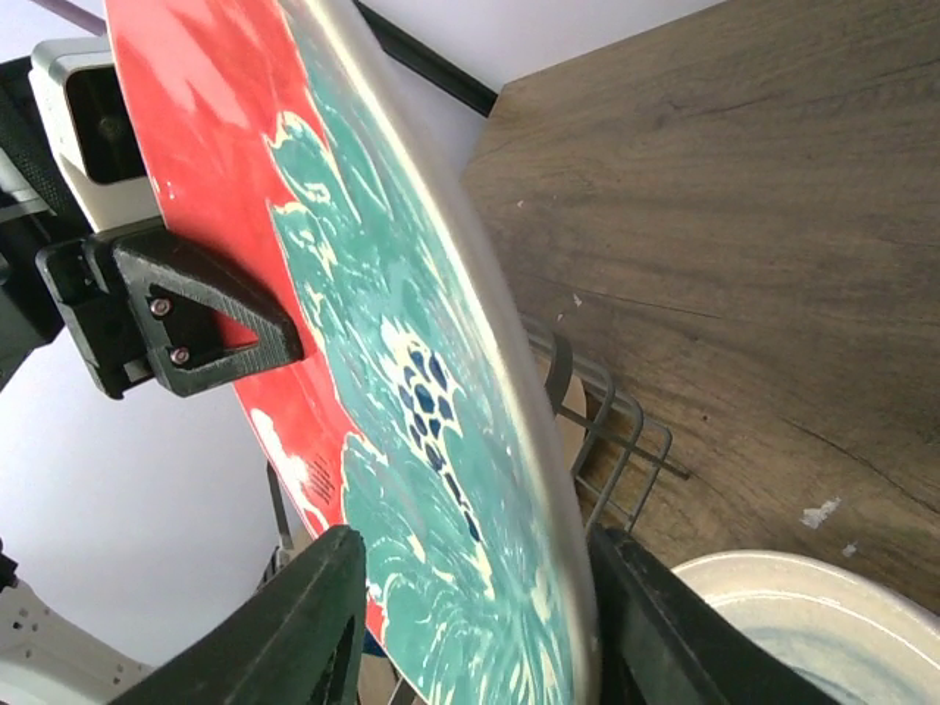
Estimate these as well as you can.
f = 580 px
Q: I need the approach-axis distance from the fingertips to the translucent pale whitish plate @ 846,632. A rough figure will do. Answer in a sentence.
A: The fingertips would come level with the translucent pale whitish plate @ 846,632 after a forward move of 0.07 metres.
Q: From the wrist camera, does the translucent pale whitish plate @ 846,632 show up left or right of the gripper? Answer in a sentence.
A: The side of the gripper that the translucent pale whitish plate @ 846,632 is on is the right.
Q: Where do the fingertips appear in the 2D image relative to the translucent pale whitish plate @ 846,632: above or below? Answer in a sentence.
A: The fingertips appear above the translucent pale whitish plate @ 846,632 in the 2D image.
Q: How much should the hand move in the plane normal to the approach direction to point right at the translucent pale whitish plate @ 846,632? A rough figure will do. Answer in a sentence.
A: The sideways and vertical offset from the gripper's axis to the translucent pale whitish plate @ 846,632 is 0.13 metres right and 0.10 metres down.
